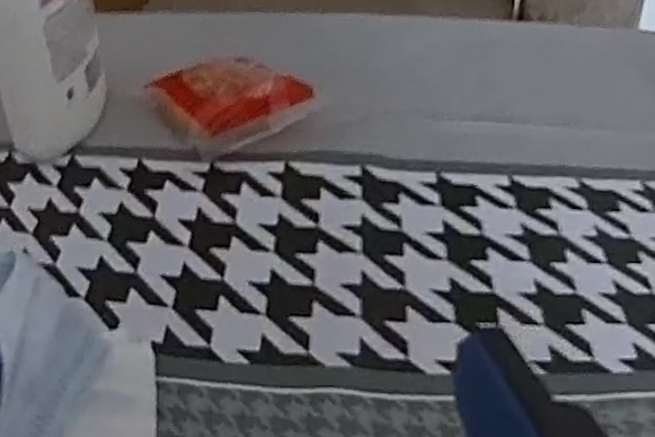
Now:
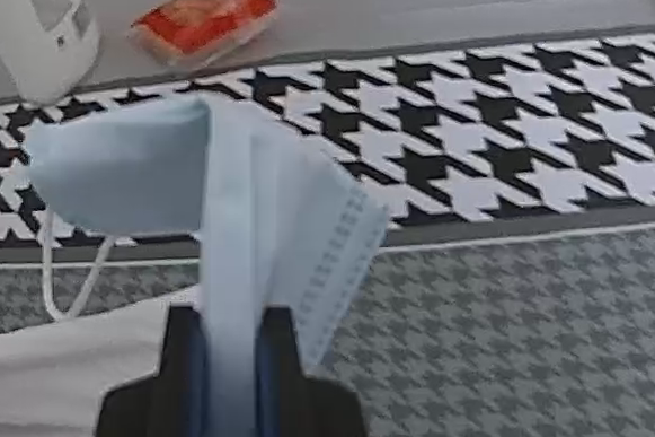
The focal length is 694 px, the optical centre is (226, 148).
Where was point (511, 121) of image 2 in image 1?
[559, 264]
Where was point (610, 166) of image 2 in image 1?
out of view
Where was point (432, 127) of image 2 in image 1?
[480, 260]
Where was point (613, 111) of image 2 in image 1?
out of view
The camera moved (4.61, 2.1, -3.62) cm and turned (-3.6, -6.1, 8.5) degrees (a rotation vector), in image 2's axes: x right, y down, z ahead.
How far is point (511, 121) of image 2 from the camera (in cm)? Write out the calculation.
Same point in image 1: (559, 264)
Lens distortion: too large to triangulate
Depth by eye ~ 28.2 cm
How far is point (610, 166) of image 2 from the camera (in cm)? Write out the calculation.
Same point in image 1: out of view, so can't triangulate
Depth by eye ~ 24.8 cm
